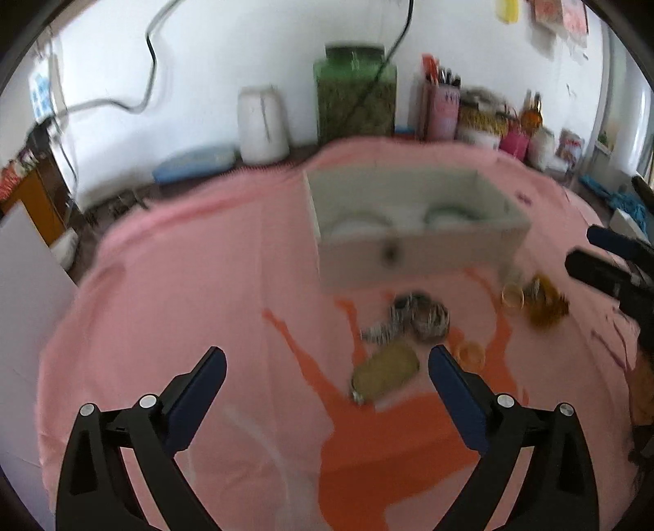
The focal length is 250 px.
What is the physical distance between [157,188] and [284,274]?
0.324m

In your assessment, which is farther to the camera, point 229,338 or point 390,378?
point 229,338

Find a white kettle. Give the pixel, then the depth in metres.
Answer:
(261, 123), 0.290 metres

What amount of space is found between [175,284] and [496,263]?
0.280 meters

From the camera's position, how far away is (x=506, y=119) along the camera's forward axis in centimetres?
28.8

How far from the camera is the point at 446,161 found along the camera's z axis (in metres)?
0.320

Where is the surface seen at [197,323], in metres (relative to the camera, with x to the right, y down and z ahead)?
(-0.094, 0.032, 0.161)

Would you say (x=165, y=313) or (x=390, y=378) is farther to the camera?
(x=165, y=313)

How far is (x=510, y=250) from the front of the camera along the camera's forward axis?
0.178 metres

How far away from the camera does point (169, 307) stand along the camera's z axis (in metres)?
0.170

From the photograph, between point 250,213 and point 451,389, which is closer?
point 451,389

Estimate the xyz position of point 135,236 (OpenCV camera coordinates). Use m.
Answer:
(-0.213, -0.046, 0.215)

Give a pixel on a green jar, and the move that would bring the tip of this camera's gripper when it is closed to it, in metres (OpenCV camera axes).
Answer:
(354, 94), offset (0.036, -0.283, 0.142)

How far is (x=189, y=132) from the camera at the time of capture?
12.77 inches

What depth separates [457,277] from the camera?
0.594 ft

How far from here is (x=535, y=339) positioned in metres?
0.138

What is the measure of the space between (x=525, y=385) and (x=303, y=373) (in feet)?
0.485

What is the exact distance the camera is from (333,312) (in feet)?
0.543

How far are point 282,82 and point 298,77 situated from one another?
2.6cm

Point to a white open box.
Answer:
(413, 229)
